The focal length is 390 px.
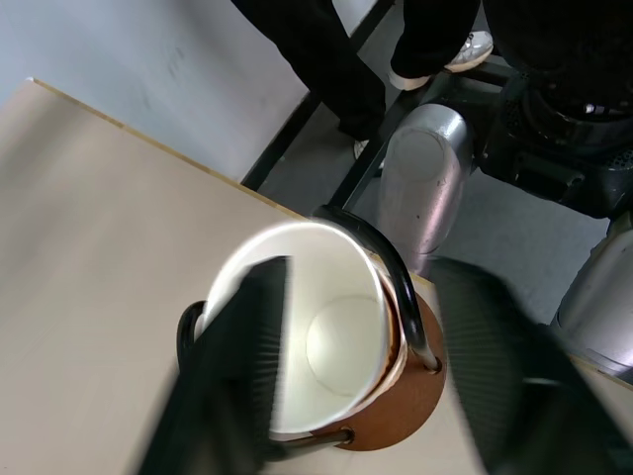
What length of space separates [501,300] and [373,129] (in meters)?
0.991

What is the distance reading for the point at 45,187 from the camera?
38.8 centimetres

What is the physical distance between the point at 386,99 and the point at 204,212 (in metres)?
0.888

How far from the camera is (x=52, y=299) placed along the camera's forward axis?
33.1 centimetres

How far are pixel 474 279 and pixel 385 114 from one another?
1.018 metres

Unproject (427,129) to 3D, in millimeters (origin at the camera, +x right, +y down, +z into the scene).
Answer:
(106, -106, 372)

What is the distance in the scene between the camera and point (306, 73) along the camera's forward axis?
2.782 ft

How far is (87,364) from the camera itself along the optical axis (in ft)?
0.966

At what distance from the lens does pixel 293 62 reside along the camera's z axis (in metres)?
0.826

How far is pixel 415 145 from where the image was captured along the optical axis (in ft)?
1.266

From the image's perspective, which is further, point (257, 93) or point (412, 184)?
point (257, 93)

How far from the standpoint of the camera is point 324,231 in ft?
0.480

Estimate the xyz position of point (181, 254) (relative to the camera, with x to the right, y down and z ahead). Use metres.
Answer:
(-0.106, 0.012, 0.305)

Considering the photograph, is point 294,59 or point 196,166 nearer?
point 196,166

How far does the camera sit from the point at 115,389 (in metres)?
0.279

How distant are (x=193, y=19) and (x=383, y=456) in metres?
0.861

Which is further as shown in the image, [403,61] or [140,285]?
[403,61]

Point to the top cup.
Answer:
(318,339)
